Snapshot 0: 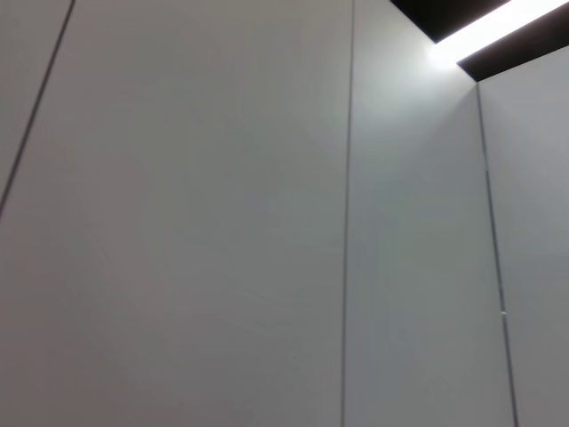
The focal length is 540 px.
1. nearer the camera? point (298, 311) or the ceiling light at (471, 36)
point (298, 311)
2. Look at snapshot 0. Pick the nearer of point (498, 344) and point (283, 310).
point (283, 310)
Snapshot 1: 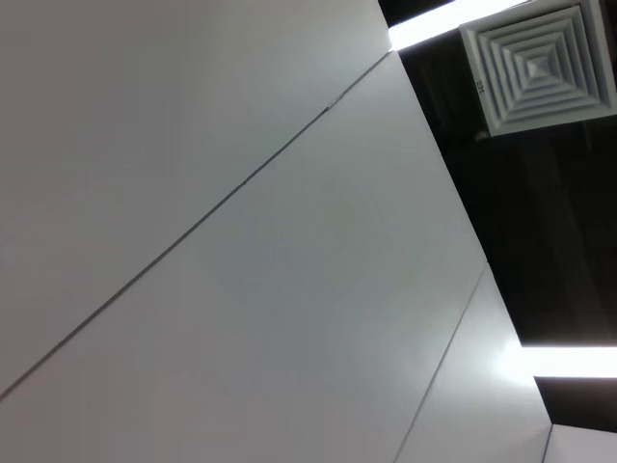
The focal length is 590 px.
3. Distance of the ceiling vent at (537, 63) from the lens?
approx. 66.5 in
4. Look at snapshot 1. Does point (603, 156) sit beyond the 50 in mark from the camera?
yes
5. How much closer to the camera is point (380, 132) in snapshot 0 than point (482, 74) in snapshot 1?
36.9 in
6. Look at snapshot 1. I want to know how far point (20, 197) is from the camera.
approx. 16.9 in
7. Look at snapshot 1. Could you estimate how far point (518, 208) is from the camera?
approx. 93.9 in
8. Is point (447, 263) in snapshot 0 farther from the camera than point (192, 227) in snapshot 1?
yes
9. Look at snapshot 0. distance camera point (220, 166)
approx. 23.6 in
